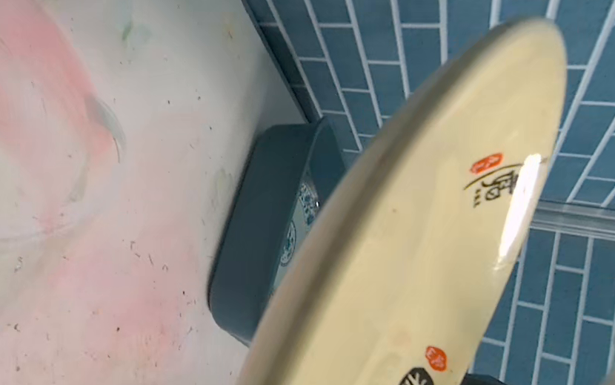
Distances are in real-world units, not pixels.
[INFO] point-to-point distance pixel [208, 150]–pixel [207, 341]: 19.1 cm
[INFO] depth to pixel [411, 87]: 60.8 cm
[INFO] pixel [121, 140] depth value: 34.0 cm
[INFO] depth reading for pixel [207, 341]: 51.0 cm
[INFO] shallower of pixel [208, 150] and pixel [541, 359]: Pixel [208, 150]
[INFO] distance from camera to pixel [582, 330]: 80.0 cm
